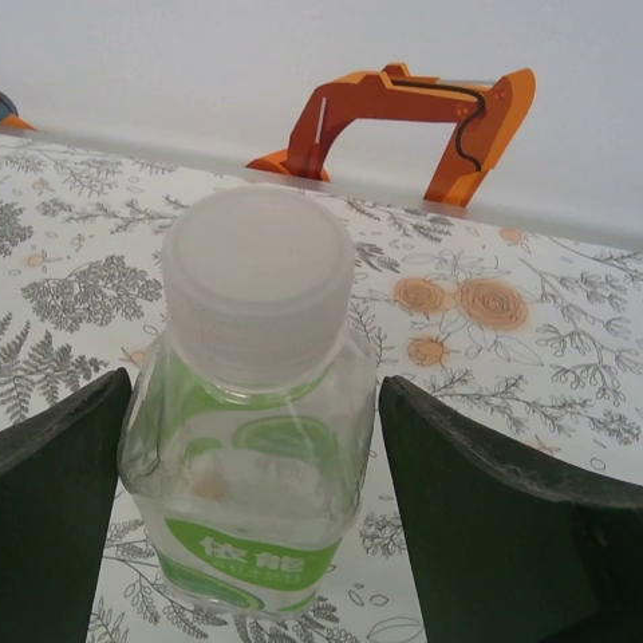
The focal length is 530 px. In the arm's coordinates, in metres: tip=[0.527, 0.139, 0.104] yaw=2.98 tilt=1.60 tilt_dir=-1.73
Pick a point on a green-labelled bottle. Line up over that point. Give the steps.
Green-labelled bottle: pixel (247, 496)
Spot straight below the gripper: (255, 387)
Offset right in the picture ≈ -0.001 m
Offset up in the picture ≈ -0.039 m
Picture right, in the arm's axes = (cos(yaw), sin(yaw)) = (cos(2.98), sin(2.98)) = (-0.987, 0.161)
Picture up, in the arm's axes = (-sin(yaw), cos(yaw)) = (-0.161, -0.987)
Move = offset right × picture right + offset up × picture up = -0.001 × (-0.987, 0.161) + (-0.039) × (-0.161, -0.987) = (0.007, 0.038) m
Goal = tip + move = (0.527, 0.139) + (0.007, 0.038) = (0.534, 0.177) m
Length of the move = √(0.007² + 0.038²) = 0.039 m
Lined up already (within 0.02 m)? 0.039 ≥ 0.02, so no
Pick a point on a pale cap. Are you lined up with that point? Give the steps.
Pale cap: pixel (255, 275)
Spot straight below the gripper: (255, 387)
Offset right in the picture ≈ 0.000 m
Offset up in the picture ≈ -0.023 m (measured in the arm's xy plane; from this camera angle, the point appears above the landing spot)
Picture right, in the arm's axes = (cos(yaw), sin(yaw)) = (cos(2.98), sin(2.98)) = (-0.987, 0.161)
Picture up, in the arm's axes = (-sin(yaw), cos(yaw)) = (-0.161, -0.987)
Move = offset right × picture right + offset up × picture up = 0.000 × (-0.987, 0.161) + (-0.023) × (-0.161, -0.987) = (0.004, 0.023) m
Goal = tip + move = (0.527, 0.139) + (0.004, 0.023) = (0.531, 0.162) m
Length of the move = √(0.004² + 0.023²) = 0.023 m
Lined up (within 0.02 m)? 0.023 ≥ 0.02, so no
